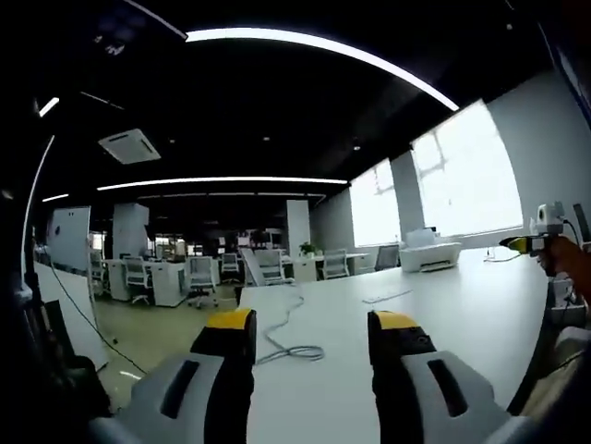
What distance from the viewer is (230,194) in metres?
4.93

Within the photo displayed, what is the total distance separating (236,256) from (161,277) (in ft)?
8.82

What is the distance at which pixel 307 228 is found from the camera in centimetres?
609.9

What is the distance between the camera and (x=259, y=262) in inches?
124.05

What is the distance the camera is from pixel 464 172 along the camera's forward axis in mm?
2161

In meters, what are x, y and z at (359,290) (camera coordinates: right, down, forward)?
(0.242, 0.318, 0.849)

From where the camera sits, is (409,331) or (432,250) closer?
(409,331)

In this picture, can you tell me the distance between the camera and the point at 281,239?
6154mm

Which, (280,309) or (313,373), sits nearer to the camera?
(313,373)

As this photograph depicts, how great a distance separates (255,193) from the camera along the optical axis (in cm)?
518.8

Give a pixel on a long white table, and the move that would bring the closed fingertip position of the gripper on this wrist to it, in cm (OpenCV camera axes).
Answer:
(443, 314), offset (36.6, 19.6, 25.8)

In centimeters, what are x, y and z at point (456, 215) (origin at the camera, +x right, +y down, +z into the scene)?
(227.6, -10.3, 233.8)

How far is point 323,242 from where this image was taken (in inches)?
253.92

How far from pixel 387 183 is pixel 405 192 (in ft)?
2.12

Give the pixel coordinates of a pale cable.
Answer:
(291, 351)

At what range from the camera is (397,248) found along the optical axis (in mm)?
2981

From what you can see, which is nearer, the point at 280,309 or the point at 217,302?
the point at 280,309

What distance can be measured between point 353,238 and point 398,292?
14.423ft

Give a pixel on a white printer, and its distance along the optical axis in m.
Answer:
(429, 252), 1.092 m

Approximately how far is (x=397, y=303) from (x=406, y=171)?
3.32m
